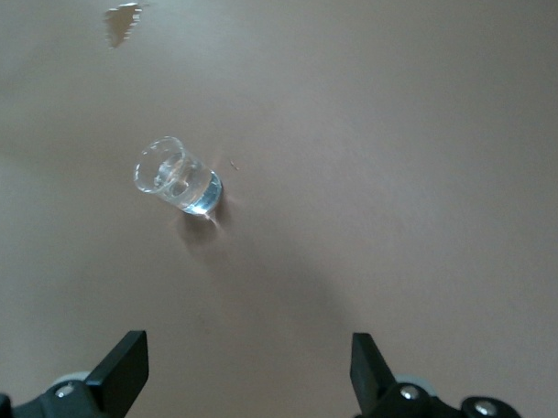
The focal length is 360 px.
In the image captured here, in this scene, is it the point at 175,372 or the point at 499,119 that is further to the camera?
the point at 175,372

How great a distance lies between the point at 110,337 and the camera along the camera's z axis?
30.7cm

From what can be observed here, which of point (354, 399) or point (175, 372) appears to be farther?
point (175, 372)

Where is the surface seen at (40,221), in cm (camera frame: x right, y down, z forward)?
(-27.3, 1.5, 40.1)

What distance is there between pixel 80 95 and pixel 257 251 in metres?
0.355

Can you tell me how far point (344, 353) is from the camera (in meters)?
0.232

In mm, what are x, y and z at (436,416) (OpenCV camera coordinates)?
(45, 59, 100)

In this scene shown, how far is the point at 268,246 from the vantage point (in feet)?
0.920

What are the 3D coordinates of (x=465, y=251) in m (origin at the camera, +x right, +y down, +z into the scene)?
(0.119, 0.028, 0.226)

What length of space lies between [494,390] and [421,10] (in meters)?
0.293

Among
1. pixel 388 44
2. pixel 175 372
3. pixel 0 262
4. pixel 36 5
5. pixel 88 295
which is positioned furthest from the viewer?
pixel 36 5

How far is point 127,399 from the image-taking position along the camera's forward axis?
0.128 meters

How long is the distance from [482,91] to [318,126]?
124 mm

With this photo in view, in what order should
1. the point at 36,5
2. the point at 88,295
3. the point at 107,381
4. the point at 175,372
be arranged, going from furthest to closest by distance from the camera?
the point at 36,5 → the point at 88,295 → the point at 175,372 → the point at 107,381

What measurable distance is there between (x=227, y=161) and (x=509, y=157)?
221mm

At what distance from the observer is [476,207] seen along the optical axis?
0.233 metres

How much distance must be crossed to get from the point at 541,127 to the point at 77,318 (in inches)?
16.07

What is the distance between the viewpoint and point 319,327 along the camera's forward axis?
0.244 m

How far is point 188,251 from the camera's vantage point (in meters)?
0.308

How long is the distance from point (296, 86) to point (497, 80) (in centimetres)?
16.0

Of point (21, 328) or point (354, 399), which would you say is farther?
point (21, 328)

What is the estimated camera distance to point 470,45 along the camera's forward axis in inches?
10.87

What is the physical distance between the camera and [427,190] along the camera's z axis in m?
0.249
